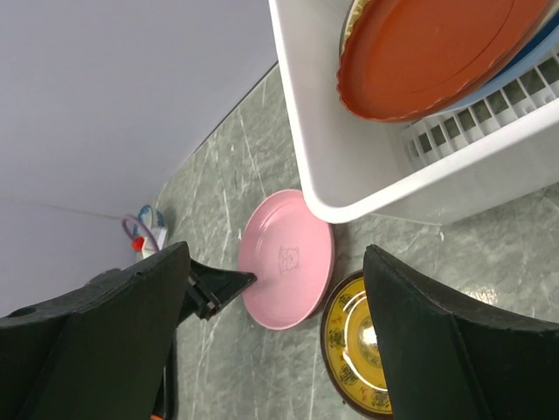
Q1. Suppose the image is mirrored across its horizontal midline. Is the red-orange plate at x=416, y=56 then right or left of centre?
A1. right

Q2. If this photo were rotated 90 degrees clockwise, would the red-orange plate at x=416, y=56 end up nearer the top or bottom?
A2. bottom

